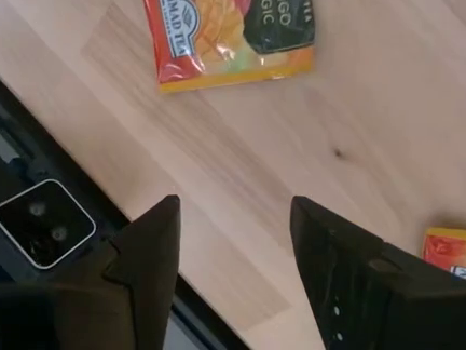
- the black frame rail at (207, 330) lateral side relative to the gripper: Left.
- fingertip plane to the black frame rail at (207, 330): 67 mm.
- wrist frame vert delta from the gripper axis to the black frame rail at (207, 330): Down: 121 mm.
